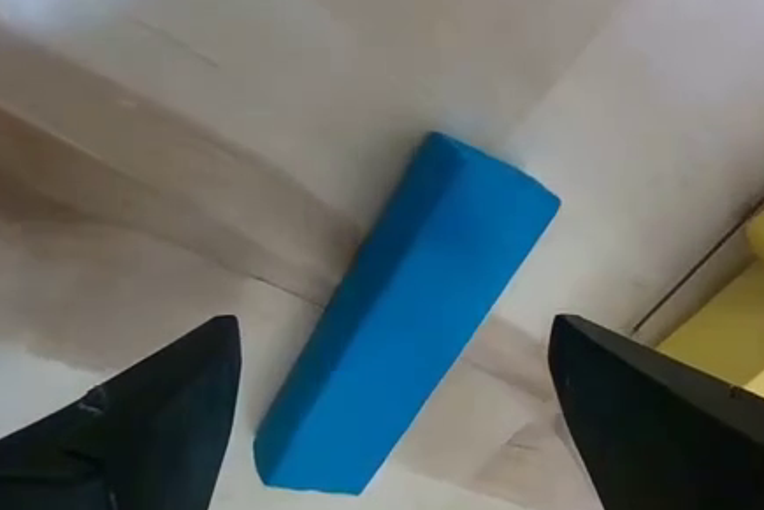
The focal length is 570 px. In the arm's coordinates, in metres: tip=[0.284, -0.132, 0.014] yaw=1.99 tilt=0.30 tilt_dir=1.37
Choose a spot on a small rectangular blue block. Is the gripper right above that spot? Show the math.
Small rectangular blue block: pixel (469, 213)
Going straight down, the gripper lands at: (392, 305)
Offset right in the picture ≈ 0.016 m
Offset up in the picture ≈ 0.019 m
Picture right, in the arm's axes = (cos(yaw), sin(yaw)) = (cos(1.99), sin(1.99)) = (-0.407, 0.913)
Picture up, in the arm's axes = (-sin(yaw), cos(yaw)) = (-0.913, -0.407)
Move = offset right * picture right + offset up * picture up = 0.016 * (-0.407, 0.913) + 0.019 * (-0.913, -0.407) = (-0.024, 0.007) m
Goal = tip + move = (0.284, -0.132) + (-0.024, 0.007) = (0.260, -0.125) m
Length of the move = sqrt((-0.024)^2 + 0.007^2) = 0.025 m
Lined up (within 0.02 m)? 0.025 >= 0.02, so no
